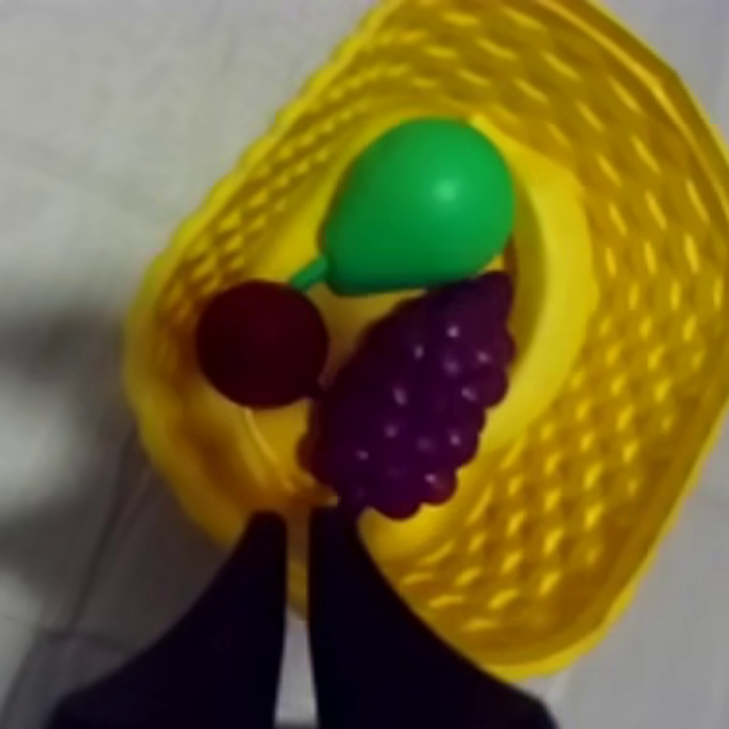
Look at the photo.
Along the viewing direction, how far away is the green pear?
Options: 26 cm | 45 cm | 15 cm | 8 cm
26 cm
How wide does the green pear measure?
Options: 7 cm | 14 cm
7 cm
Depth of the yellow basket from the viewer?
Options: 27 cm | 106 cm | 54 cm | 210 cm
27 cm
